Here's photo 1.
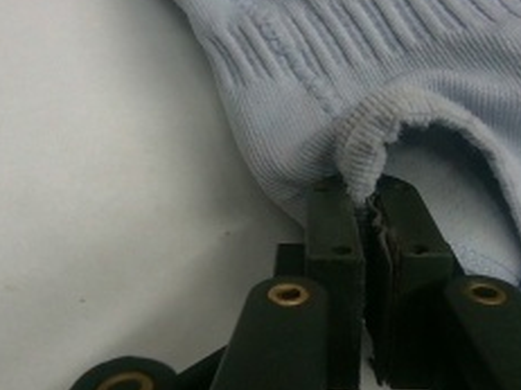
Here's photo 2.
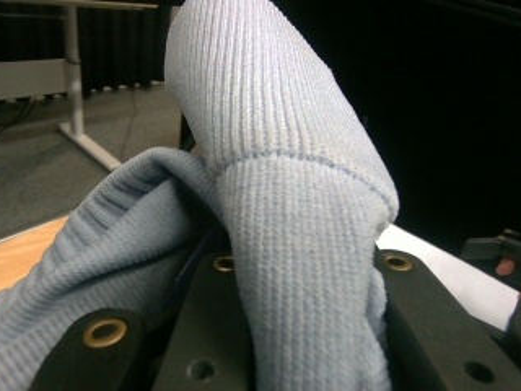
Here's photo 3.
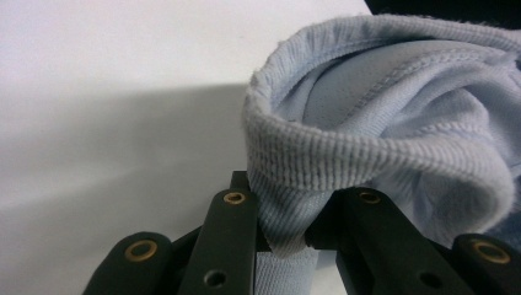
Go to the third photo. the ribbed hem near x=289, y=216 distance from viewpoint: 7.8 cm.
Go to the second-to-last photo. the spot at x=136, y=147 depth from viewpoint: 184.5 cm.
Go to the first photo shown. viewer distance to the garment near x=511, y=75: 11.5 cm.
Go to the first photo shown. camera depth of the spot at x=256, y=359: 6.1 cm.
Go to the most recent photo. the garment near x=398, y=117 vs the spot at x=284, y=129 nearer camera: The spot at x=284, y=129.
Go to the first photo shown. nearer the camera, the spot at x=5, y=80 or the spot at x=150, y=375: The spot at x=150, y=375.
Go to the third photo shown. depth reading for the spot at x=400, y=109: 8.8 cm.
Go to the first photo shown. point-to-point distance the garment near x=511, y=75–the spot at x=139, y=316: 10.8 cm.
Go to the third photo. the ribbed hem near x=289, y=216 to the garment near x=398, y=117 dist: 5.0 cm.
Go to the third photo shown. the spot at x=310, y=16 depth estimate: 29.5 cm.
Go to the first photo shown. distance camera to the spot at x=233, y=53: 13.1 cm.
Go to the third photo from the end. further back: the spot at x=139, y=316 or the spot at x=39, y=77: The spot at x=39, y=77.
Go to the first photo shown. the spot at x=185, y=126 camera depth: 15.0 cm.
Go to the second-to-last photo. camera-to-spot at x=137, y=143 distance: 187.0 cm.
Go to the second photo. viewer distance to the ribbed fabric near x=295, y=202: 5.8 cm.
